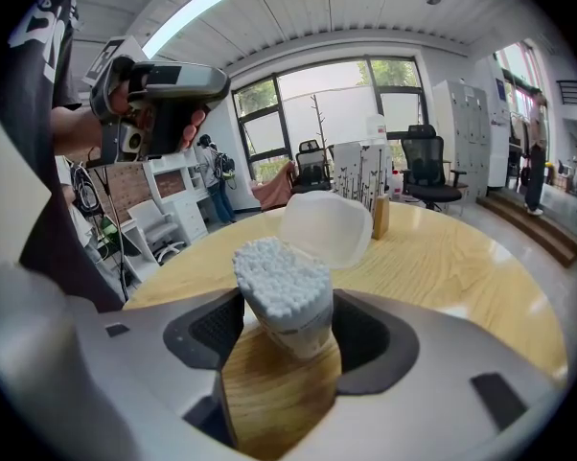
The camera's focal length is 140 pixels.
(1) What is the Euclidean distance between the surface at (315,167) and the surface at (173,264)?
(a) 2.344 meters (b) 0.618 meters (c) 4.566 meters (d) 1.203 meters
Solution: a
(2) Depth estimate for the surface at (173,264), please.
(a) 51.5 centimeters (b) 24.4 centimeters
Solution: b
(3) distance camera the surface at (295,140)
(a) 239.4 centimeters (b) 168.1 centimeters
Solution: a
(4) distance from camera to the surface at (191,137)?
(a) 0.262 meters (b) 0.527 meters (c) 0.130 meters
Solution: c
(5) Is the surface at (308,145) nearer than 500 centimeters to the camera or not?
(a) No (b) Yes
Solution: b
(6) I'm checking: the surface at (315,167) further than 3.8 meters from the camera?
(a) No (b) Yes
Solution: a
